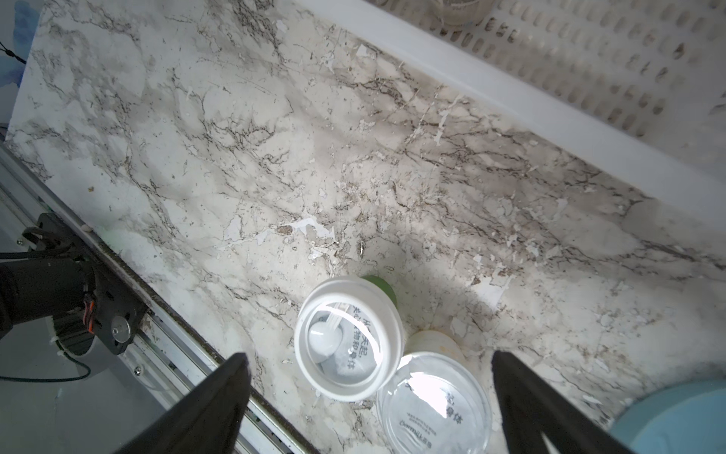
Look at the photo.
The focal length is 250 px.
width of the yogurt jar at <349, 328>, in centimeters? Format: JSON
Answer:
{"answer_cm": 6.9}
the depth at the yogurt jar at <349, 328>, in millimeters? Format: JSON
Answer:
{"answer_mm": 156}
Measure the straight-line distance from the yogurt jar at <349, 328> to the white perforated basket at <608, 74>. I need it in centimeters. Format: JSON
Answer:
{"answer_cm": 23.8}
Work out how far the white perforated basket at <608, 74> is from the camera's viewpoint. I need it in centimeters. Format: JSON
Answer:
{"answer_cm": 17.6}
